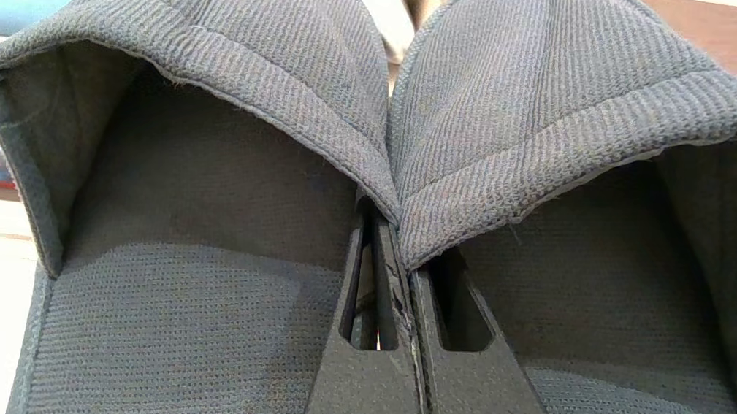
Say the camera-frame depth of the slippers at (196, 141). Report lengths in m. 0.164
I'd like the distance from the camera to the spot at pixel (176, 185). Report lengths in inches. 6.3
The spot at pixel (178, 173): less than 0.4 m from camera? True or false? true
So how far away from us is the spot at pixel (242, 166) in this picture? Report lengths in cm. 16.2
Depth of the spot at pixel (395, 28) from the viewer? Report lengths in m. 0.601
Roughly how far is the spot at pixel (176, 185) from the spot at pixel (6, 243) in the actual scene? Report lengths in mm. 875
